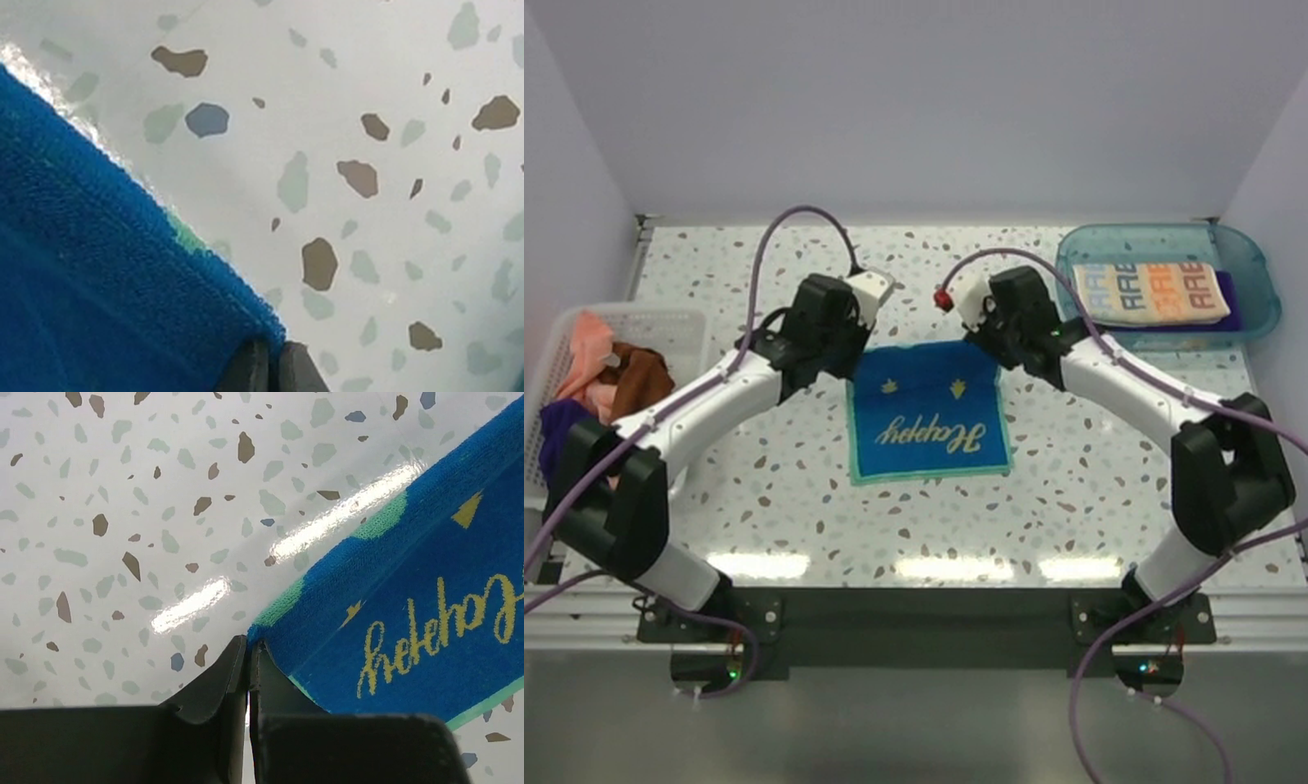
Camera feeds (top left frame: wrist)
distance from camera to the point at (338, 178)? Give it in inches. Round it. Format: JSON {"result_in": 11}
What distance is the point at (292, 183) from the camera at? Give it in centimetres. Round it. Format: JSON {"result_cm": 27}
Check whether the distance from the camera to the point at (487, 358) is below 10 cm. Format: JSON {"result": false}
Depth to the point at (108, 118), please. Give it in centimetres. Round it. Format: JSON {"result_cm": 24}
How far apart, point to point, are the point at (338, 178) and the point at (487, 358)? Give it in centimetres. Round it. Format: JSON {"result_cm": 11}
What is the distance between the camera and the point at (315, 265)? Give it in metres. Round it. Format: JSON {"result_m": 0.27}
